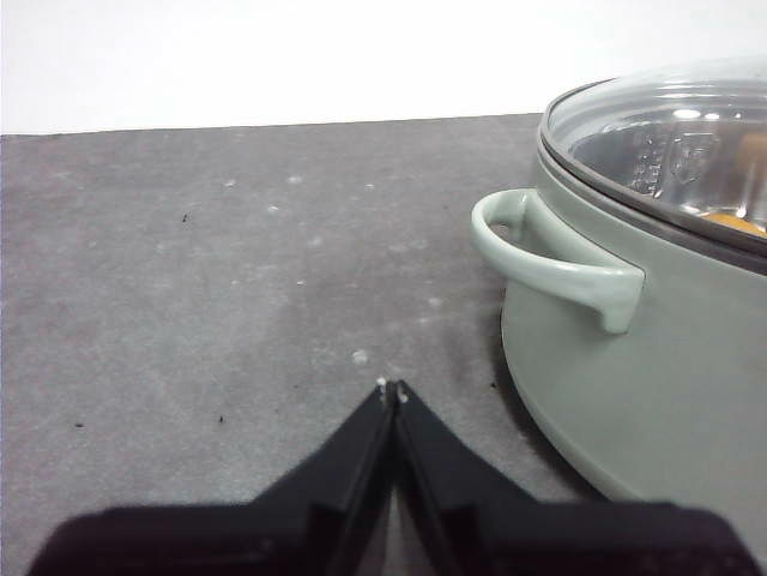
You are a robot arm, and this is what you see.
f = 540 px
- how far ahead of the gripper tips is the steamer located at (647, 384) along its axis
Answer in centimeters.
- 4.5cm
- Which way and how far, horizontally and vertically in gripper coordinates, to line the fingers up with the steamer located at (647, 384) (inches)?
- 3.4in to the right and 0.9in down
